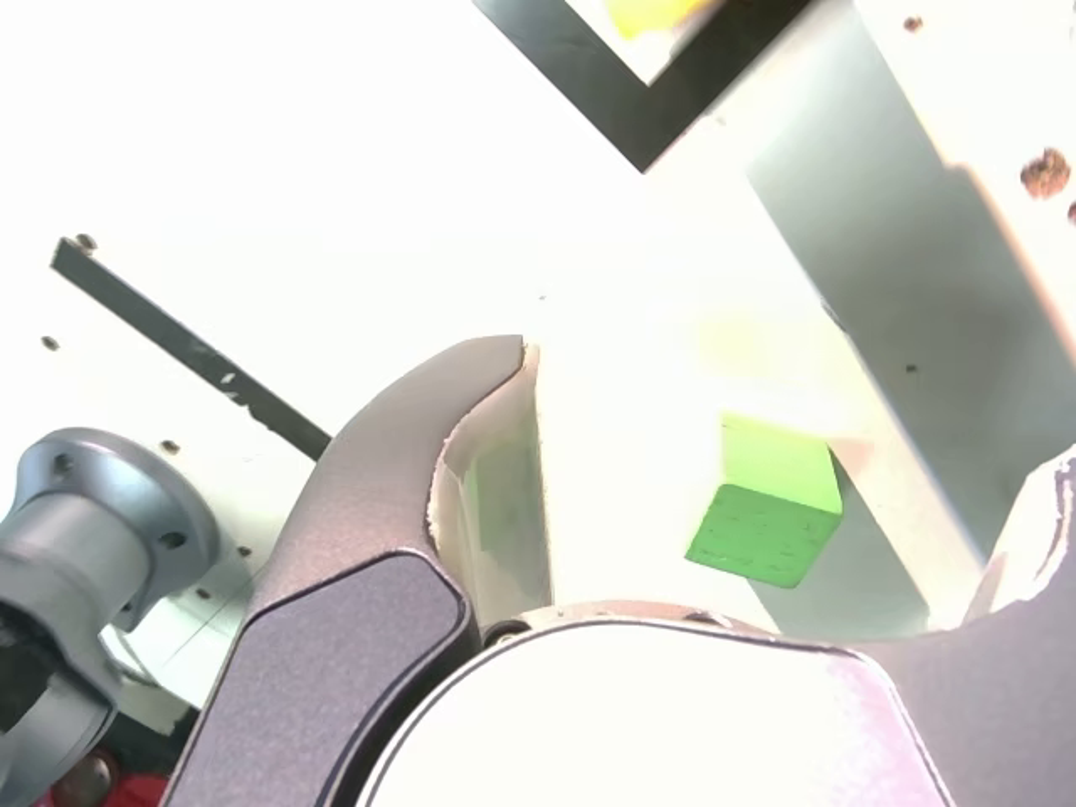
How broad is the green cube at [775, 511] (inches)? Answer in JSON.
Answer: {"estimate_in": 1.5}
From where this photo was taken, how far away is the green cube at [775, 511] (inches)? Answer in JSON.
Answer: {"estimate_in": 7.9}
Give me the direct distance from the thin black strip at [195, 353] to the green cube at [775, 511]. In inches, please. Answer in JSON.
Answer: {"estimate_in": 9.3}
